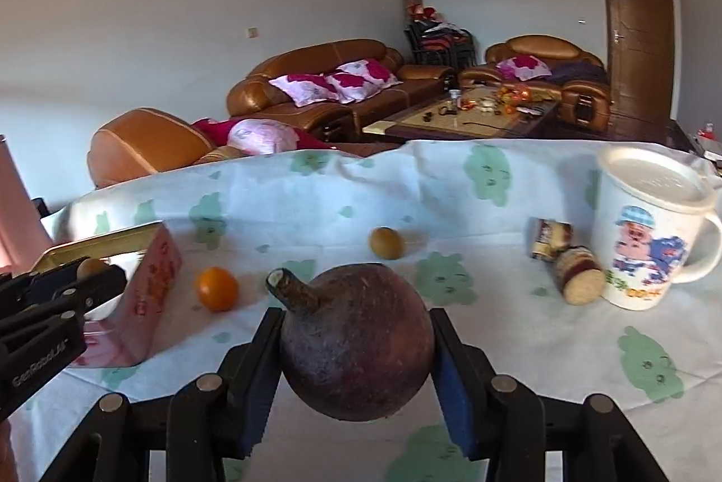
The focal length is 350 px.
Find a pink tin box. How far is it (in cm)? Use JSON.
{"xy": [120, 328], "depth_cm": 20.4}
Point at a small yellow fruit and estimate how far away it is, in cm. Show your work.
Location: (385, 242)
Endpoints: (368, 240), (404, 246)
Span in pixels = sqrt((404 - 368)^2 + (246 - 240)^2) = 36 px
Real span ≈ 3.0 cm
Depth = focal length * real span / span in pixels = 350 * 3.0 / 36 = 29.2 cm
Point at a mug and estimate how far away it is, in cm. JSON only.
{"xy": [637, 265], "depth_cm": 17.3}
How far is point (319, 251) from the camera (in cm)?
31.5
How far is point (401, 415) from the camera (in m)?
0.169
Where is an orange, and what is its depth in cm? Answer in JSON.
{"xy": [216, 285], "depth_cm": 25.2}
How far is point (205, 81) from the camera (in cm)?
238.3
